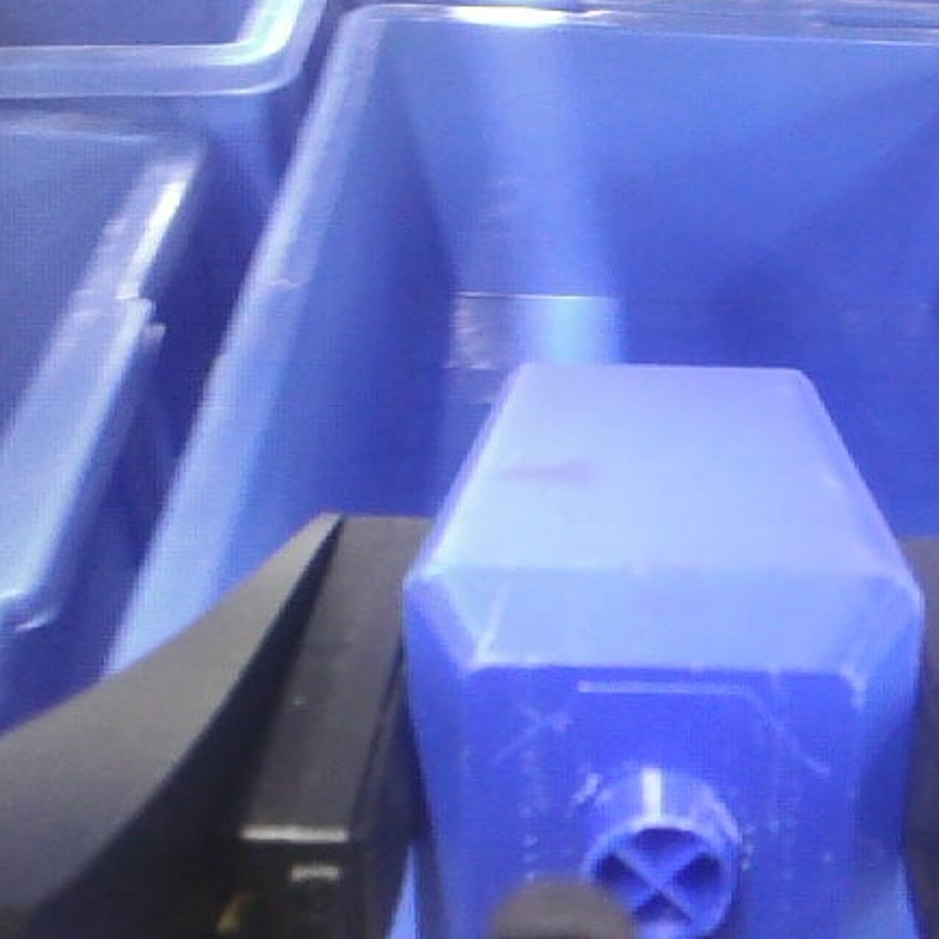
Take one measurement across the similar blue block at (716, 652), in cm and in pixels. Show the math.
Actual span ≈ 4.1 cm
Opposite edges: (407, 652), (920, 652)
Span in the image = 920 - 407 = 513 px
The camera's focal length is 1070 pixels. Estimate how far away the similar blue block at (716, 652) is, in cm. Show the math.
Distance from the camera = focal length × actual span / span in the image = 1070 × 4.1 / 513 = 8.6 cm
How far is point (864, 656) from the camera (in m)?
0.081
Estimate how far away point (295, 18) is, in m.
0.457
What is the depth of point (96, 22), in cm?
72.3
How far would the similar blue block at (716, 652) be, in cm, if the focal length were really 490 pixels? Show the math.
Distance from the camera = focal length × actual span / span in the image = 490 × 4.1 / 513 = 3.9 cm
